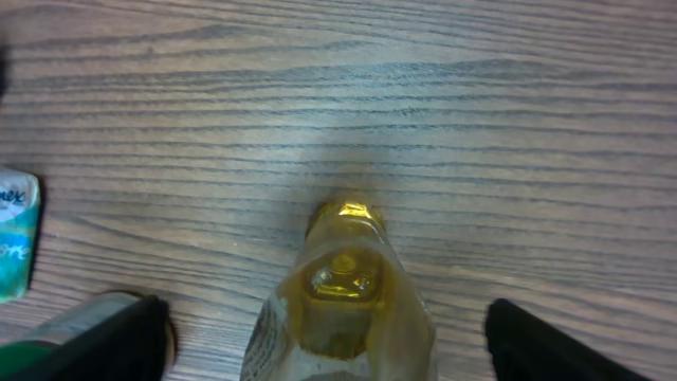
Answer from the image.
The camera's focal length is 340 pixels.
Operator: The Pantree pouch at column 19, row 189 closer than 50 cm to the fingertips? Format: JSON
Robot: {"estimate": true}
